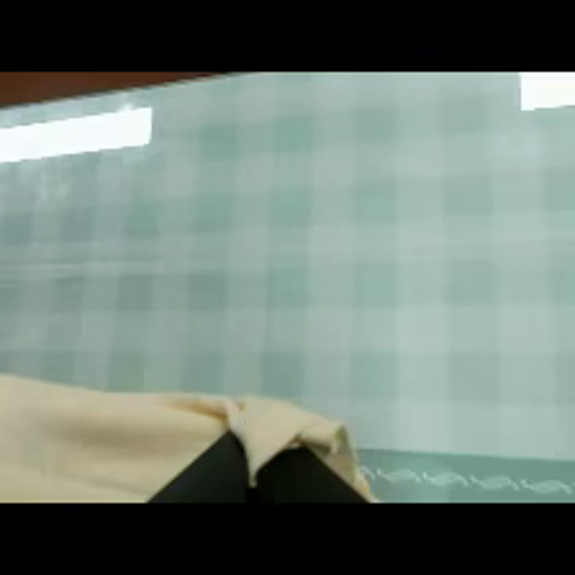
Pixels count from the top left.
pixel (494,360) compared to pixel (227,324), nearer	Pixel (494,360)
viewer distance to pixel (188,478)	14.5 cm
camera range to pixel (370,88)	58.8 cm
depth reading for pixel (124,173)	64.8 cm
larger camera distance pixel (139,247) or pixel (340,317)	Pixel (139,247)
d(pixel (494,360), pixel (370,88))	29.5 cm
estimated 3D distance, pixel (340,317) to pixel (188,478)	40.4 cm
